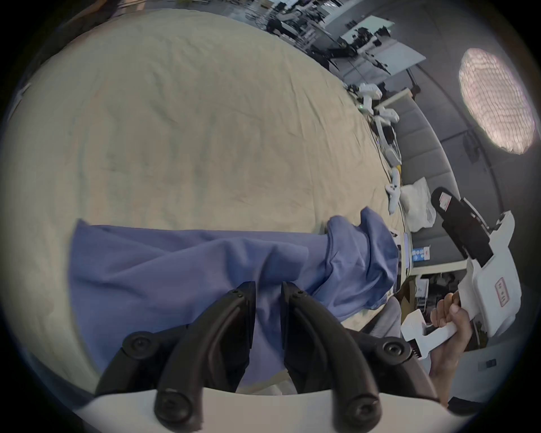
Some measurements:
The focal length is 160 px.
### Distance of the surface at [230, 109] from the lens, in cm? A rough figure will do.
18cm

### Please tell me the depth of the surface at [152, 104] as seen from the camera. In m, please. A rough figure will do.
0.12m

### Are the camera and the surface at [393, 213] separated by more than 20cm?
yes

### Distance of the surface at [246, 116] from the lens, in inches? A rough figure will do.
7in

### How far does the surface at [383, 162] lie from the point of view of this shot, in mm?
556mm

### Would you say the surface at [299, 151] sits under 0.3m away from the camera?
yes

